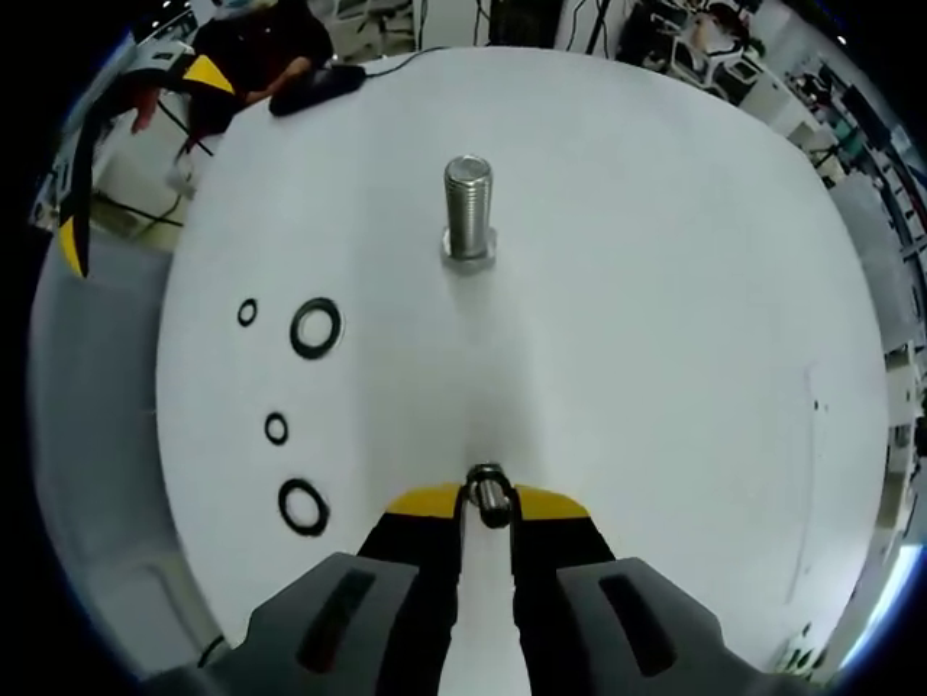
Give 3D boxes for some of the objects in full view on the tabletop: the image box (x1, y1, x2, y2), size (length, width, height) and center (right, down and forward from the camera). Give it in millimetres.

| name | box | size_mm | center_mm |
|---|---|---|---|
| large silver bolt | [442, 155, 495, 274] | [25, 24, 66] | [2, -55, 135] |

